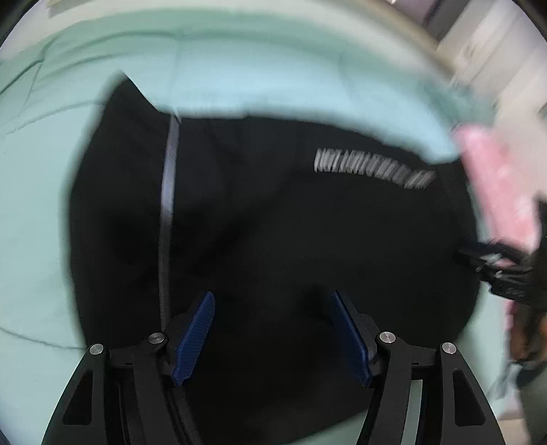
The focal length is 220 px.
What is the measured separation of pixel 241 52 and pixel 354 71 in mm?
294

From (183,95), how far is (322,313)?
313 millimetres

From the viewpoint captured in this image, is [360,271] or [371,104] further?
[371,104]

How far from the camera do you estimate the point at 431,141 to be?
0.454 m

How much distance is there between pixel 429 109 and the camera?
52.2 centimetres

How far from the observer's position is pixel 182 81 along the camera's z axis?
0.270 metres

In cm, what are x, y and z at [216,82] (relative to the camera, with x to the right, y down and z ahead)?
(-8.9, -22.0, 28.9)

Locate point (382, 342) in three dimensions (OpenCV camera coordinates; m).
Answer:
(0.041, 0.044, 0.066)

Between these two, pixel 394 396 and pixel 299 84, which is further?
pixel 299 84

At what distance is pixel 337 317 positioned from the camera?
0.326 ft

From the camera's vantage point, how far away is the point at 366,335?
7.3cm

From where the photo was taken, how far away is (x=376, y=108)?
41.3 centimetres

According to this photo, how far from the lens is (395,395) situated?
4.1 cm

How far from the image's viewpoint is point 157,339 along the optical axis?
0.066 meters

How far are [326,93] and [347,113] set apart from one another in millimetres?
58

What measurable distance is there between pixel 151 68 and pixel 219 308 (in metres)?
0.386

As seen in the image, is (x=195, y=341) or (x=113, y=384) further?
(x=195, y=341)
